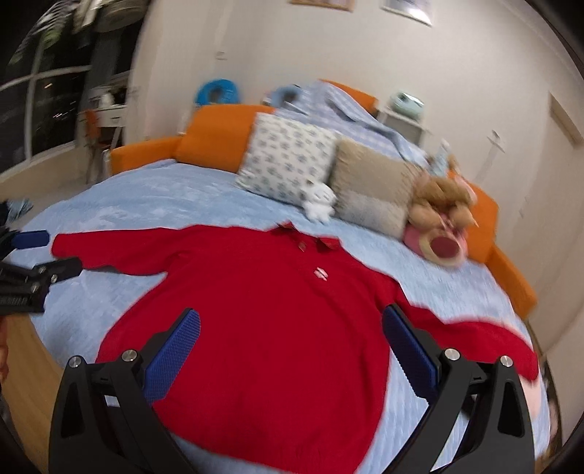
I wonder if the spot at column 202, row 393 is further away from the camera than the spot at column 244, row 359. Yes or no? no
Nearer to camera: the spot at column 429, row 291, or the spot at column 130, row 189? spot at column 429, row 291
Between the spot at column 429, row 291 and the spot at column 130, row 189, what's the distance, in centimeters? No need to be exact. Just the number. 121
